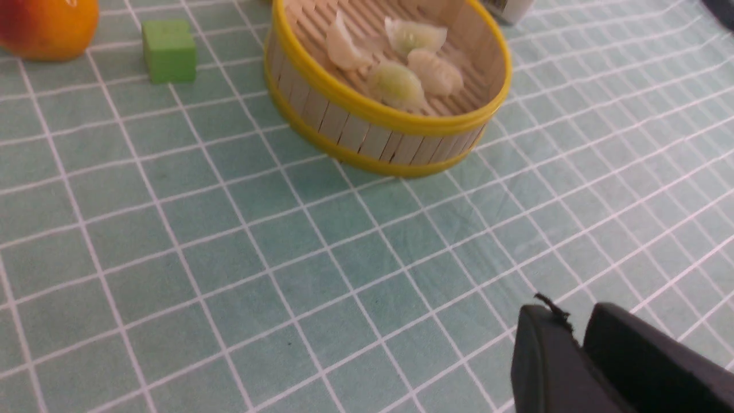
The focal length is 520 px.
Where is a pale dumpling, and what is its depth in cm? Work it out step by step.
Location: (439, 75)
Endpoints: (420, 49), (452, 94)
Size in pixels = √((452 − 420)² + (94 − 49)²) = 55 px
Physical size ≈ 5.1 cm
Depth = focal length × physical size / size in pixels = 520 × 5.1 / 55 = 48.2 cm
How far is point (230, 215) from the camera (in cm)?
37.9
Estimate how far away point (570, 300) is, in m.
0.434
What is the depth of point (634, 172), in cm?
56.0
